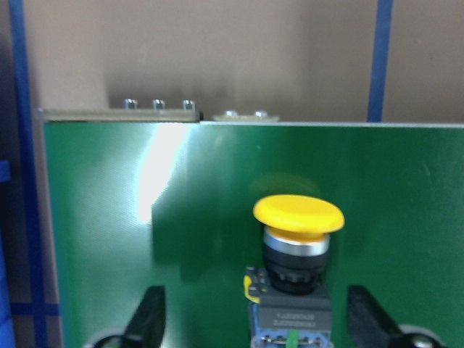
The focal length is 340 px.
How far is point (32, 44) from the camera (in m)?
0.223
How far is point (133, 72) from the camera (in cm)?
22.6
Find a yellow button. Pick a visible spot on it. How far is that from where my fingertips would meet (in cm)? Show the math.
Where the fingertips would meet: pixel (260, 295), depth ≈ 16.0 cm
Yellow button: pixel (297, 217), depth ≈ 15.7 cm
Ahead = object depth − fingertip depth = 15.7 − 16.0 = -0.3 cm
Right of the fingertips ≈ 1.7 cm
Down from the fingertips ≈ -3.8 cm
Straight-line distance = √(ahead² + right² + down²) = √((-0.3)² + 1.7² + (-3.8)²) = 4.2 cm
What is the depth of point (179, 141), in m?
0.164
